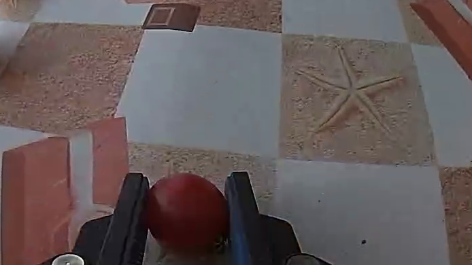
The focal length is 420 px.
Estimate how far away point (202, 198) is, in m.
0.108
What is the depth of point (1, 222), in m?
0.133
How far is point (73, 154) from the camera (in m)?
0.152
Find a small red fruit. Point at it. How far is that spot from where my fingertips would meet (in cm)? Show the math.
Where the fingertips would meet: pixel (191, 192), depth ≈ 12.9 cm
Small red fruit: pixel (188, 211), depth ≈ 10.5 cm
Ahead = object depth - fingertip depth = 10.5 - 12.9 = -2.4 cm
Right of the fingertips ≈ -0.1 cm
Down from the fingertips ≈ -0.2 cm
Distance = √(ahead² + right² + down²) = √((-2.4)² + (-0.1)² + (-0.2)²) = 2.4 cm
